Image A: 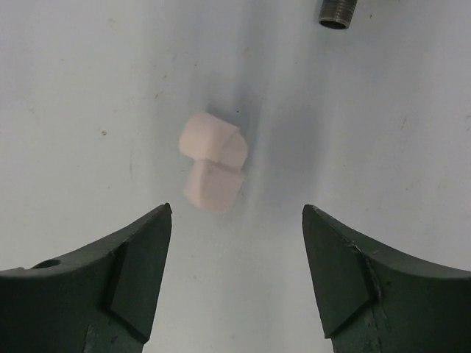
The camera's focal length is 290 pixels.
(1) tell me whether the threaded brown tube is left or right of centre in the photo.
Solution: right
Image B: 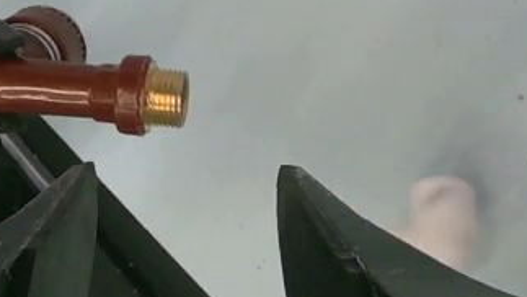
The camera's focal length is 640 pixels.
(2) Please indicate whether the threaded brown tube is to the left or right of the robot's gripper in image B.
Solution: left
